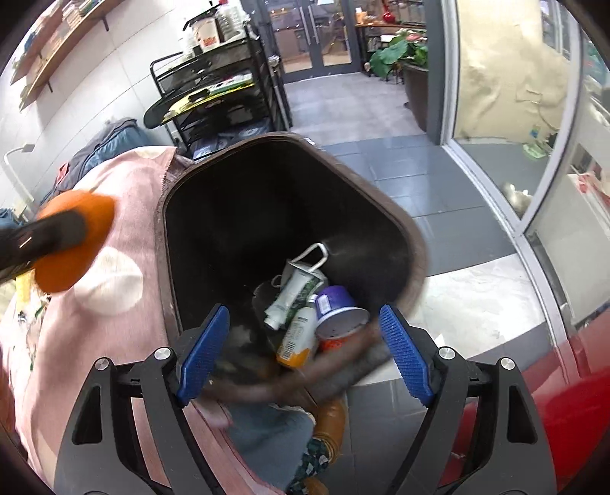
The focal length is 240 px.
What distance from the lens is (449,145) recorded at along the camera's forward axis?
1.195 m

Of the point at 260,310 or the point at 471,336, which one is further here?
the point at 471,336

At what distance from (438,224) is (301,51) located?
12.670 ft

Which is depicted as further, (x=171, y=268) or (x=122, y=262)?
(x=171, y=268)

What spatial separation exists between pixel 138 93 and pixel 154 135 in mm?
304

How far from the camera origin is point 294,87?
311.5 centimetres

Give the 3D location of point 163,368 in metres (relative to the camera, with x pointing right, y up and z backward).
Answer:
(-0.048, -0.041, -0.061)

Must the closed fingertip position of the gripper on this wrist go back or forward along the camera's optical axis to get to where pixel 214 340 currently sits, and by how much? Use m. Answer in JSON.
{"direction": "back", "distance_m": 0.040}

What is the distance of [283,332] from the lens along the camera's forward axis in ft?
1.394

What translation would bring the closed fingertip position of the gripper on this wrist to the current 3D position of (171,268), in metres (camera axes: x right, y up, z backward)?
(-0.124, 0.017, -0.061)

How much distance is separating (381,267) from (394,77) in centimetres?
398.4

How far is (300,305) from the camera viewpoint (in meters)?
0.419

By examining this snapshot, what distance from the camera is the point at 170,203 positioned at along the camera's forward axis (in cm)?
26.1

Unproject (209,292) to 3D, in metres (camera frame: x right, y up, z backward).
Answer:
(-0.121, -0.058, -0.275)

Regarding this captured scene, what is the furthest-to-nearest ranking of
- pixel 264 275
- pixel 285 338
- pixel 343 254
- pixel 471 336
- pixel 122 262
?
pixel 471 336
pixel 264 275
pixel 285 338
pixel 343 254
pixel 122 262

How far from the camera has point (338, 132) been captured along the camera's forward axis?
1.850 m

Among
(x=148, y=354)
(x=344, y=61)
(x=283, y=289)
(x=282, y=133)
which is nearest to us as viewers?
(x=148, y=354)

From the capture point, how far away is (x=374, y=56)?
4.506ft

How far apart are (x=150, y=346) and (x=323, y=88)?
360.9 centimetres

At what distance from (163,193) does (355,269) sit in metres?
0.278

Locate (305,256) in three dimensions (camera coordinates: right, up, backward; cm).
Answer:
(-0.1, -1.9, -43.9)

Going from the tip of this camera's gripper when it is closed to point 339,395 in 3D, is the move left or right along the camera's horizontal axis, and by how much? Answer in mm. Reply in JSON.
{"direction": "right", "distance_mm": 20}

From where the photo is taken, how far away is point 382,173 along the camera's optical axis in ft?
3.906

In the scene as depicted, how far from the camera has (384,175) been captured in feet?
3.858

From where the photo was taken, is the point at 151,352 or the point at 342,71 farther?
the point at 342,71

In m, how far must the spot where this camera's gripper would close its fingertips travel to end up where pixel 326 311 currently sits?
0.225

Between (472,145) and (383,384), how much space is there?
1.451 metres
